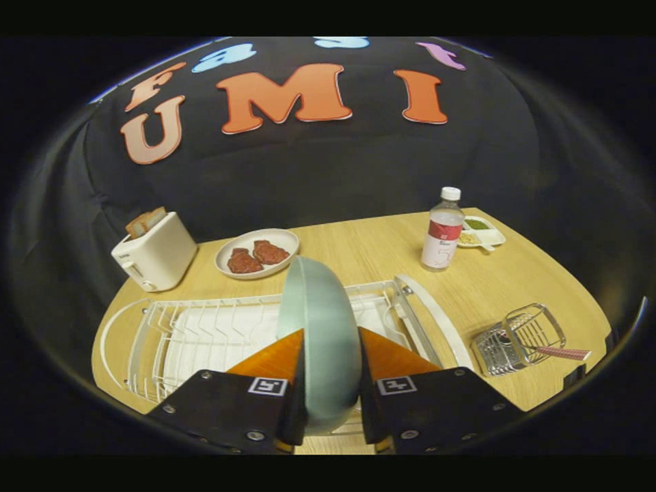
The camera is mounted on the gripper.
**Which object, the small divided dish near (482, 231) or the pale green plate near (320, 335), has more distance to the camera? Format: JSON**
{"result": "small divided dish"}

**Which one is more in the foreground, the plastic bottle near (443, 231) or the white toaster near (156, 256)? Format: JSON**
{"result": "plastic bottle"}

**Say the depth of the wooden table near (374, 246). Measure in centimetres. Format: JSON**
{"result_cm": 48.5}

